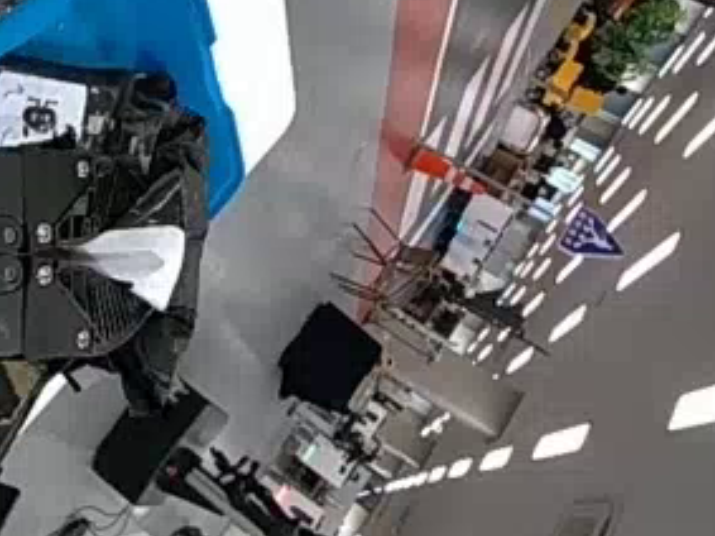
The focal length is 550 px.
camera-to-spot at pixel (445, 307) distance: 7.45 meters
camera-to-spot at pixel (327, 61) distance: 2.57 meters
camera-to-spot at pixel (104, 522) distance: 2.62 meters
